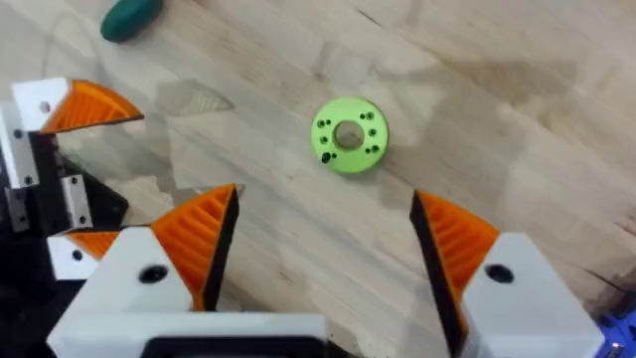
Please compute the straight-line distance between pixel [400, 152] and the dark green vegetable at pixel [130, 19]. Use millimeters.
356mm
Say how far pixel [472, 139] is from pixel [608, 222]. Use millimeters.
177mm
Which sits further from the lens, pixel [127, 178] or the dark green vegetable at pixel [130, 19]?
Pixel [127, 178]
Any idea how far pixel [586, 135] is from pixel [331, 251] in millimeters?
320mm
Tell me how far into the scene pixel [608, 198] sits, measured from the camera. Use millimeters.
400mm
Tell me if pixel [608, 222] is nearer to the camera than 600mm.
Yes
